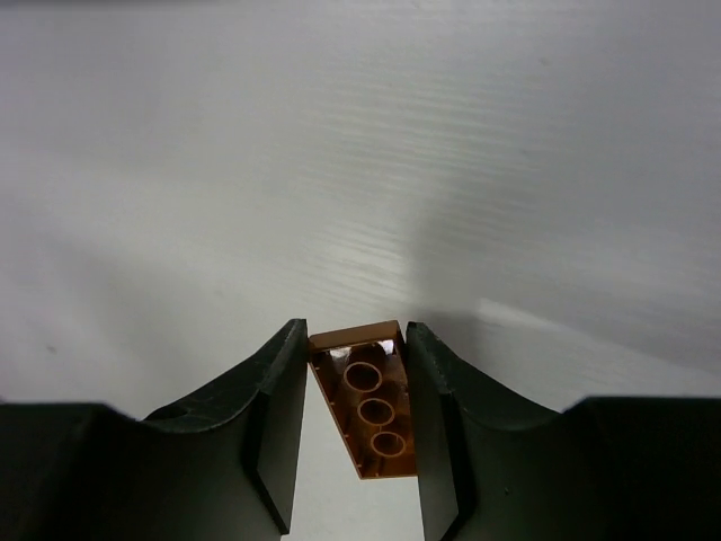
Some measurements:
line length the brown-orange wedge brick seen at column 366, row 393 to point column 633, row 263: 3.6 inches.
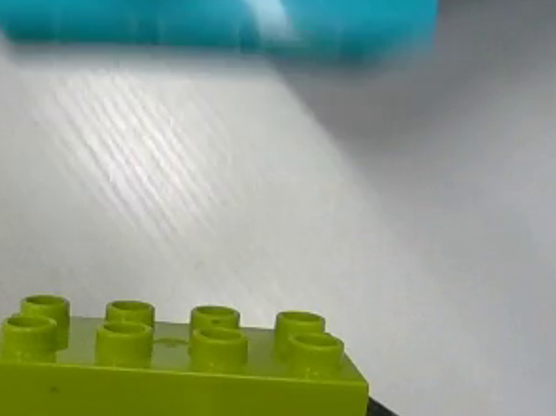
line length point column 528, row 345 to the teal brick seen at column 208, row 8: 10.0 inches.
